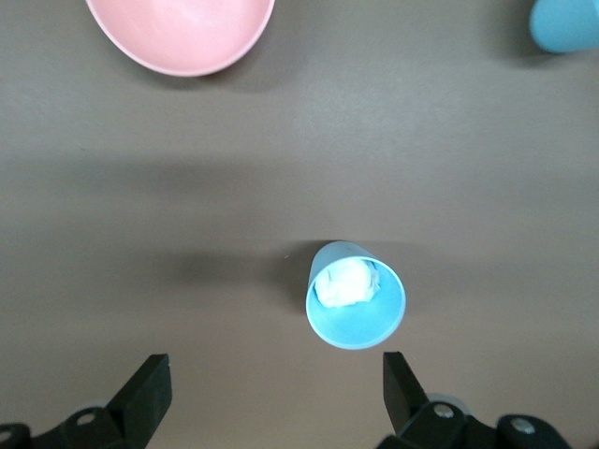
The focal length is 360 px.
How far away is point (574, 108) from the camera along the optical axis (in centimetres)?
32.5

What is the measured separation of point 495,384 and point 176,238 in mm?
370

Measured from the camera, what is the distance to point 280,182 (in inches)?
13.07

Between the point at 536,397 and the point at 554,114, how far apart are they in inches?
11.83

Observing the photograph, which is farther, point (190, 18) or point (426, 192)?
point (426, 192)

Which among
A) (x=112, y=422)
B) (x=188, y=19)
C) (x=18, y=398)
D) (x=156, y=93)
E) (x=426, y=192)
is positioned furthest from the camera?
(x=18, y=398)

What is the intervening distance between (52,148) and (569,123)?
0.47 m

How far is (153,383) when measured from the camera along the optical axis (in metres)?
0.13

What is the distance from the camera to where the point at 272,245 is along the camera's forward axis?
345 mm

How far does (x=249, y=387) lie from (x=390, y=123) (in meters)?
0.30

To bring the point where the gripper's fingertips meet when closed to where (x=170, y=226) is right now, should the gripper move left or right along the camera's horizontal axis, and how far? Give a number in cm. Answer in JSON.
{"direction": "left", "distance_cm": 11.1}

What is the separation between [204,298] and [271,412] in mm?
149

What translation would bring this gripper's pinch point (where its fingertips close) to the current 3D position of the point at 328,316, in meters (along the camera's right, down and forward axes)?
(0.035, 0.021, 0.158)

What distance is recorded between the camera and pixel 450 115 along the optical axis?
0.32 m

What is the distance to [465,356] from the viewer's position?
381mm

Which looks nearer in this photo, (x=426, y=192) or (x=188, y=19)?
(x=188, y=19)

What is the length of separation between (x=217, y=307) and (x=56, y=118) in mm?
222

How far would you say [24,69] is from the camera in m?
0.30

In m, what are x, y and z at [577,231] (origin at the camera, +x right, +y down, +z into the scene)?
(0.272, 0.005, 0.353)

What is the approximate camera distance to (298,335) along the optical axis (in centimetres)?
36.9

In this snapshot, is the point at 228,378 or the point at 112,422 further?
the point at 228,378

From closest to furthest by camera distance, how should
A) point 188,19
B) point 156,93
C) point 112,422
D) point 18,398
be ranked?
point 112,422, point 188,19, point 156,93, point 18,398

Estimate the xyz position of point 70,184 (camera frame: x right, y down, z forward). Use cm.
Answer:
(-21.0, -3.7, 32.6)

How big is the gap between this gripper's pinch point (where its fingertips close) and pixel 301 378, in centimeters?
23.9

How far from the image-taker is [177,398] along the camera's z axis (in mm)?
380

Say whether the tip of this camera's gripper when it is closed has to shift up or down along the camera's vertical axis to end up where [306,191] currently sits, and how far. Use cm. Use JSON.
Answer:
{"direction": "up", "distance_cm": 9.2}

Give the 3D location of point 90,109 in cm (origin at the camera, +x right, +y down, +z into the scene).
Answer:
(-18.3, -10.1, 31.2)
